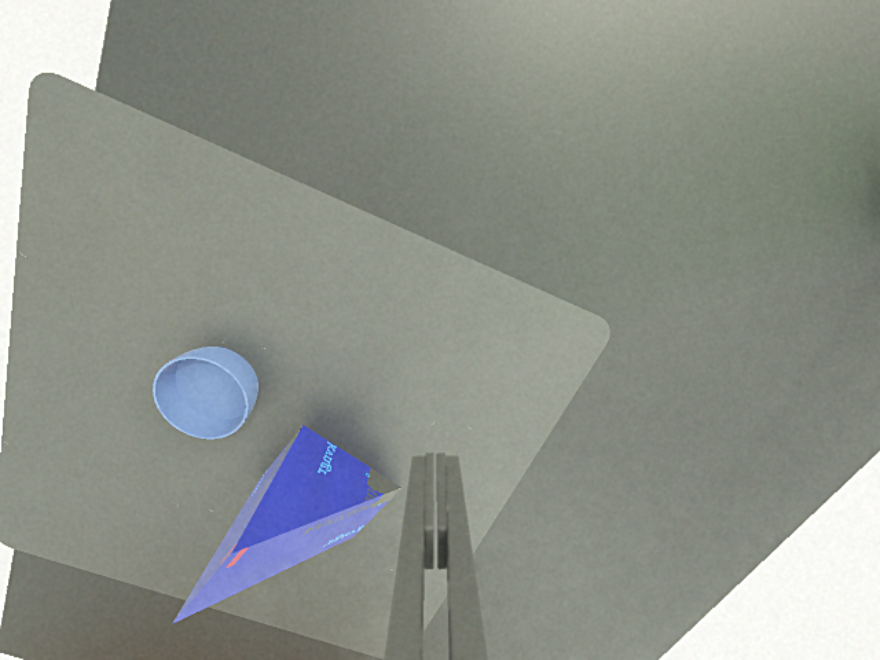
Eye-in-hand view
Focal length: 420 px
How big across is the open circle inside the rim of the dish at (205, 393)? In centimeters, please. 5.8
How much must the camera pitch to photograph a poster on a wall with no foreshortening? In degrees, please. 69
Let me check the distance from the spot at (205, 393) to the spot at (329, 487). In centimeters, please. 10.8
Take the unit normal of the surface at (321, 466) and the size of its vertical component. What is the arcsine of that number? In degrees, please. 0
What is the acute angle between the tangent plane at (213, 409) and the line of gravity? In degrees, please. 90
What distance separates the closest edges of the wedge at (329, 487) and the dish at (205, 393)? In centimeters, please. 3.4
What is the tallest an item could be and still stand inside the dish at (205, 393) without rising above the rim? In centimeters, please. 1.9
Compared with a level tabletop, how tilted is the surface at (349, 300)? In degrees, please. 0
